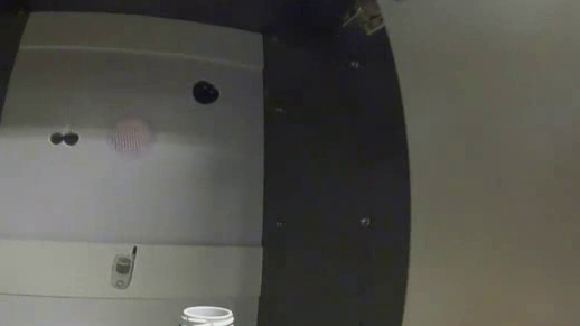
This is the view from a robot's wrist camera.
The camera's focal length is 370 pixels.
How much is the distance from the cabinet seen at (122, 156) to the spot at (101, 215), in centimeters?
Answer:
8.8 centimeters
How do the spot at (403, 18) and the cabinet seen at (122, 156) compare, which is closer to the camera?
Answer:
The spot at (403, 18)
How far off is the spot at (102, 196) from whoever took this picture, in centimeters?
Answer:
37.8 centimeters
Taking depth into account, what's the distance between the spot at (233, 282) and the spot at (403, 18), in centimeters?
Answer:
38.9 centimeters
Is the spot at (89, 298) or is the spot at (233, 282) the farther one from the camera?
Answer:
The spot at (233, 282)
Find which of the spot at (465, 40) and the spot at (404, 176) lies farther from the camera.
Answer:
The spot at (404, 176)
